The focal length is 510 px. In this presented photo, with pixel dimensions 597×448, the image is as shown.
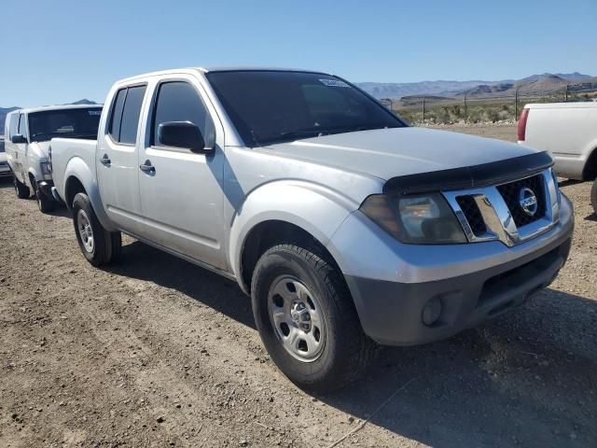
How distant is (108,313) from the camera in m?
4.41

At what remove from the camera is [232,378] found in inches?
127

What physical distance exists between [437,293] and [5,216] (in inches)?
374

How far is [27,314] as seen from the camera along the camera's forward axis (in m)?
4.50

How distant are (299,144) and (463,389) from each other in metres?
1.76

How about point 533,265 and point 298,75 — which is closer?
point 533,265

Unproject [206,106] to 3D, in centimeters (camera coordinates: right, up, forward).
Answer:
(-65, 82, 360)

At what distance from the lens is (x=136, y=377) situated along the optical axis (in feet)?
10.8

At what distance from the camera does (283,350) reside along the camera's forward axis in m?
3.11

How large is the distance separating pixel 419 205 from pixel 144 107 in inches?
111

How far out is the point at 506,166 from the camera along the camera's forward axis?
2.71 m

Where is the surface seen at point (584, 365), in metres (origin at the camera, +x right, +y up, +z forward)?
(1.74, -0.86, 3.11)

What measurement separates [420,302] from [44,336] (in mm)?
3086

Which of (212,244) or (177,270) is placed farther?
(177,270)

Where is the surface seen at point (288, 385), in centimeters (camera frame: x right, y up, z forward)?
(-6, -99, 314)

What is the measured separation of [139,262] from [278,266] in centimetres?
339

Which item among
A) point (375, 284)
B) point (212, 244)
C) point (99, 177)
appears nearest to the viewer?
point (375, 284)

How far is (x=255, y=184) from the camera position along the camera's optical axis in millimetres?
3111

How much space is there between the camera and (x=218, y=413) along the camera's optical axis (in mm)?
2883

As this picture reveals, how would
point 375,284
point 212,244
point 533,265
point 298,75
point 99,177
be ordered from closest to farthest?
point 375,284
point 533,265
point 212,244
point 298,75
point 99,177

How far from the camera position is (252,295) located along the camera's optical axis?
10.4 feet

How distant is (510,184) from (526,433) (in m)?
1.27

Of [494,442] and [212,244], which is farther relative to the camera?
[212,244]
